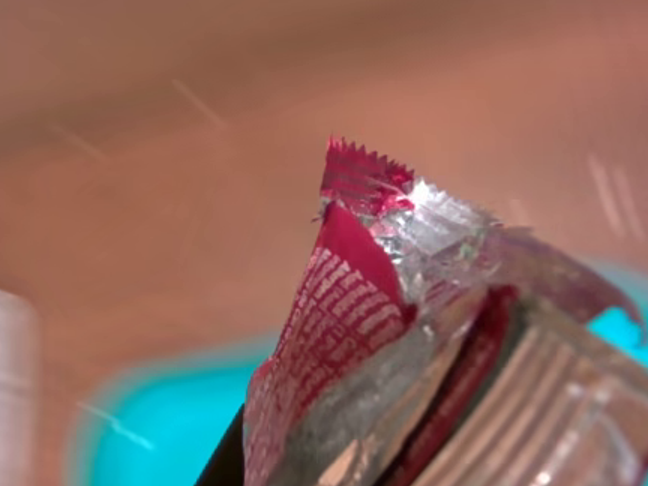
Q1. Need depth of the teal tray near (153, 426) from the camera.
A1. Depth: 10.3 in.

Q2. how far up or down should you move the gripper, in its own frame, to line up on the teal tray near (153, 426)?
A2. You'd move 5.0 in down.

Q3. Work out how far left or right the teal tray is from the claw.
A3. Looks like 2.4 in to the left.

